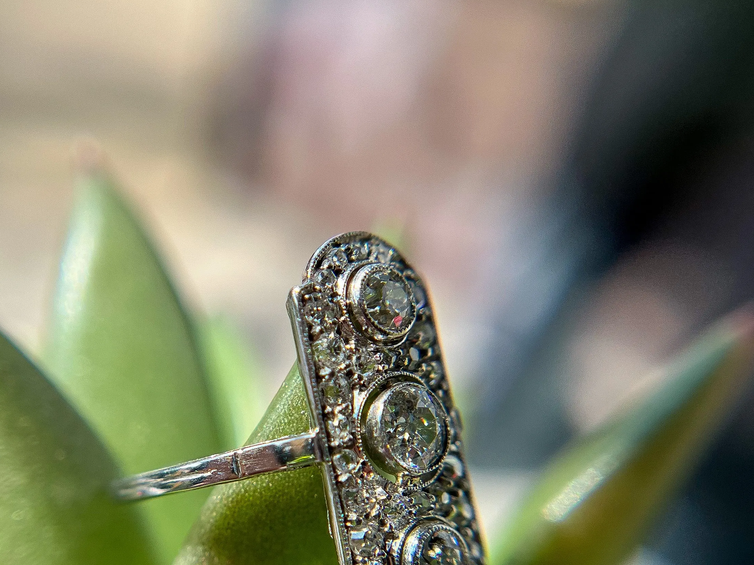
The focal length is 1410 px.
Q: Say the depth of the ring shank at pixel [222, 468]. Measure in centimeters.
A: 7 centimeters
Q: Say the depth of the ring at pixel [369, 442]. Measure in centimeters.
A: 7 centimeters
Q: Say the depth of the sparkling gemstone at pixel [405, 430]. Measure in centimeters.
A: 7 centimeters
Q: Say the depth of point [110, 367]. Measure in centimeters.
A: 8 centimeters
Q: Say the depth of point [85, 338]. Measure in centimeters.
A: 8 centimeters
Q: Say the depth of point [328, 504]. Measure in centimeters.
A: 7 centimeters
